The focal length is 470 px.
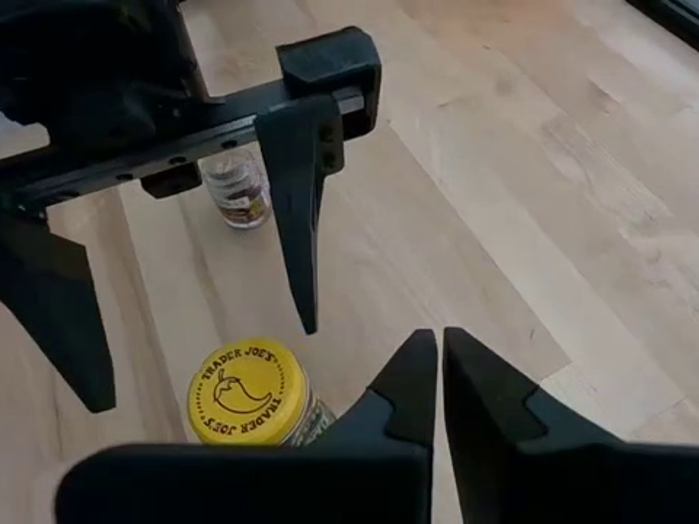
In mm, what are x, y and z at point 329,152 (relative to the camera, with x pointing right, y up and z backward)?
(-7, 43, -188)

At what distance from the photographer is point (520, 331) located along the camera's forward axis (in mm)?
304

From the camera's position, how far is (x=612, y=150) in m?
0.37

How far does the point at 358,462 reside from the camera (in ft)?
0.12

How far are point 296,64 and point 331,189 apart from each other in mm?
227

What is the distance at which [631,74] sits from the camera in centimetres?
41.4

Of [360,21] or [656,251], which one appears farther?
[360,21]

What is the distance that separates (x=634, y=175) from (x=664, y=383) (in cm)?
17.0

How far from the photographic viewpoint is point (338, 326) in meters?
0.32

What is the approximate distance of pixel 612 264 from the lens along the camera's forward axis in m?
0.32

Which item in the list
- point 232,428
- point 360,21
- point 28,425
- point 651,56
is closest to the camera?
point 232,428

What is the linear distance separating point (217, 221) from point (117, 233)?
0.08 m

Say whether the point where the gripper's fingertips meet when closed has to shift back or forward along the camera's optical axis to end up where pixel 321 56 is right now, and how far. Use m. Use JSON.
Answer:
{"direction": "forward", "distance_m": 0.053}

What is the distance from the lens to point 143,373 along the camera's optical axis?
0.33 meters

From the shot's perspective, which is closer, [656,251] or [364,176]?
[656,251]

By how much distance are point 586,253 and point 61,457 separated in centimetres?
37.0

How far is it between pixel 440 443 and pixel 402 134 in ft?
1.16

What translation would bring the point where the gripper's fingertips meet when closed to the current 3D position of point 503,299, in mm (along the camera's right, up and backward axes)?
(86, -7, -210)

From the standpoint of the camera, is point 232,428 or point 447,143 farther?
point 447,143

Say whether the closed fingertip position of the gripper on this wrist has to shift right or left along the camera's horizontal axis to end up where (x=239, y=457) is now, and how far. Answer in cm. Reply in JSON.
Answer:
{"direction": "left", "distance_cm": 2.8}

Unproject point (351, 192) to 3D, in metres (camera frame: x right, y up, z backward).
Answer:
(0.003, 0.056, -0.383)

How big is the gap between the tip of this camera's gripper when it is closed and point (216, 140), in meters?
0.12

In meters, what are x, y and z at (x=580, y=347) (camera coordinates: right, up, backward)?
(0.149, -0.055, -0.293)

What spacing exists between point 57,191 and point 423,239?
9.29 inches

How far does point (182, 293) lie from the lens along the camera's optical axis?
354 mm

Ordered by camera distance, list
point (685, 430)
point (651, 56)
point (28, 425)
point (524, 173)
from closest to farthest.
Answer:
point (685, 430), point (28, 425), point (524, 173), point (651, 56)

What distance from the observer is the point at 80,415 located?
31.6 cm
